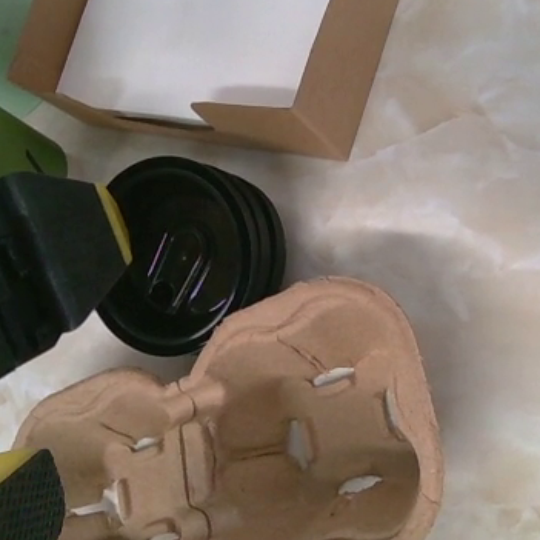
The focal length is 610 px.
### If the brown pulp cup carrier at (286,460) were packed so it is in the same image column as the lid at (191,222), would that mean pushing it right?
No

### If the brown pulp cup carrier at (286,460) rolls and bumps the lid at (191,222), does the lid at (191,222) get pushed right or left as the camera sees it?
Left

